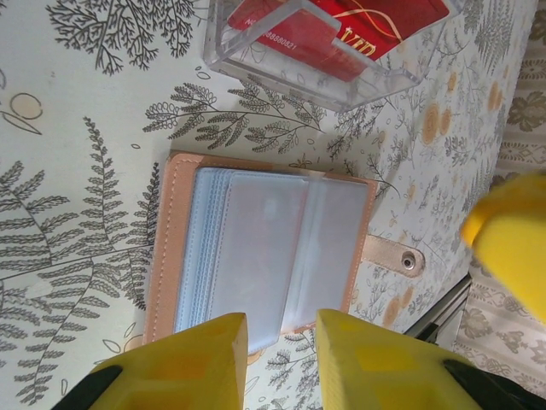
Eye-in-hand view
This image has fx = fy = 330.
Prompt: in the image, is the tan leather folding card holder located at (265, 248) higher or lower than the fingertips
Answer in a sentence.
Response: In the image, the tan leather folding card holder located at (265, 248) appears higher than the fingertips.

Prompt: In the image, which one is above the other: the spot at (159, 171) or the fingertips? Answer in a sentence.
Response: The spot at (159, 171) appears above the fingertips in the image.

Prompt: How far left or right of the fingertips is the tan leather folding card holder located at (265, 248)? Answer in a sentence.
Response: Lining my fingers up with the tan leather folding card holder located at (265, 248) takes a sideways move of 0.3 inches to the left.

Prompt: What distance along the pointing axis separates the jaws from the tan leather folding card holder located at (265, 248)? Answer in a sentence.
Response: Moving straight along its axis, the tool tip reaches the level of the tan leather folding card holder located at (265, 248) after 2.7 inches.

